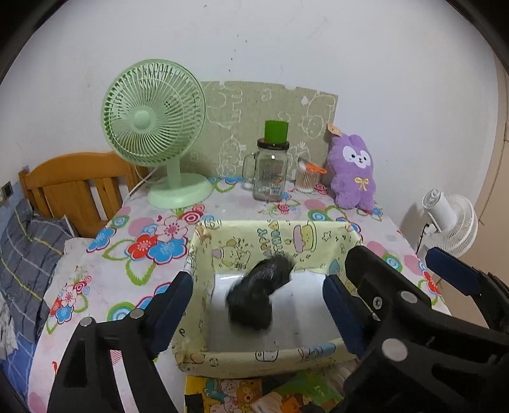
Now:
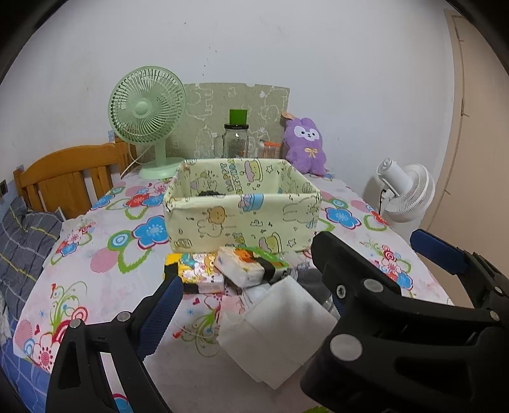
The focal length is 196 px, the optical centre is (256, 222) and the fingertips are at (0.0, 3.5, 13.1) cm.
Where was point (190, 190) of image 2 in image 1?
[211, 262]
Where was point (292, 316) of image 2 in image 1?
out of view
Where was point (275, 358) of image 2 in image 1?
out of view
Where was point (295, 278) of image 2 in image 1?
out of view
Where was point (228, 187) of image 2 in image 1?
[267, 259]
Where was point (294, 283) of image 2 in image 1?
out of view
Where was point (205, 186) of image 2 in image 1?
[233, 256]
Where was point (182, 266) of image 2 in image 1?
[208, 399]
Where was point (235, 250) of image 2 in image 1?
[282, 402]
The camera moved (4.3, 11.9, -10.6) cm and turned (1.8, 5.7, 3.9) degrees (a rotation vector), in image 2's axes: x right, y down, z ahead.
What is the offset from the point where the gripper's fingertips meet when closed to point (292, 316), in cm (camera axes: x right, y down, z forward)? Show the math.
Same point in image 1: out of view, so can't triangulate
Estimated depth ≈ 14.9 cm
Right of the camera ≈ 3.0 cm
Down from the camera ≈ 8.0 cm
Offset = (right, down, depth) − fingertips = (3.0, 8.0, 14.9) − (0.0, 3.5, 13.1) = (3.0, 4.5, 1.8) cm
Would closing now pinch that exact spot? no
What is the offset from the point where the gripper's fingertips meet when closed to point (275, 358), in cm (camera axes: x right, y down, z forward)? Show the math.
Same point in image 1: out of view, so can't triangulate
Estimated depth ≈ 13.5 cm
Right of the camera ≈ 1.6 cm
Down from the camera ≈ 11.5 cm
Offset = (right, down, depth) − fingertips = (1.6, 11.5, 13.5) − (0.0, 3.5, 13.1) = (1.6, 8.0, 0.4) cm
Would closing now pinch that exact spot? no
